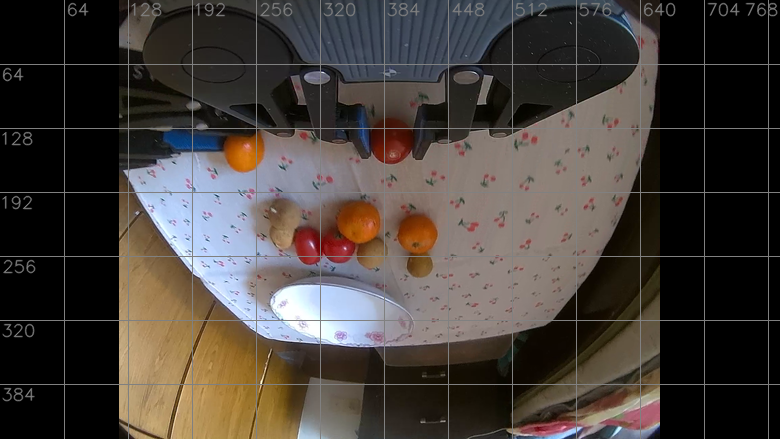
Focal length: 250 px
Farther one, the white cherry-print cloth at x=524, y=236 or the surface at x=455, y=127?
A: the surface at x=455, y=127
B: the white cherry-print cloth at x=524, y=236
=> B
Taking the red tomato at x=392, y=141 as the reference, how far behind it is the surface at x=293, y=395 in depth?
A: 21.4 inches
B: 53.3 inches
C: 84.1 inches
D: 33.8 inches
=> D
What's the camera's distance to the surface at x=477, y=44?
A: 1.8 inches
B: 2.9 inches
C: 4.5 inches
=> A
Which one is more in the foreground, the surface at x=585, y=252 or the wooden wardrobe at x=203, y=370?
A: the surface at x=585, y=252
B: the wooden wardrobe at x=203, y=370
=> A
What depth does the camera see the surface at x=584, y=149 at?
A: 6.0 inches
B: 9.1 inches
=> A
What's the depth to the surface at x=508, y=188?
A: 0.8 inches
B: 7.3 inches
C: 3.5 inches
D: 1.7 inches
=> B
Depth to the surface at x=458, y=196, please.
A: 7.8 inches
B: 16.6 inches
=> A
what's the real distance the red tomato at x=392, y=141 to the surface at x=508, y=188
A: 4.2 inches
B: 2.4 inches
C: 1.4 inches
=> A
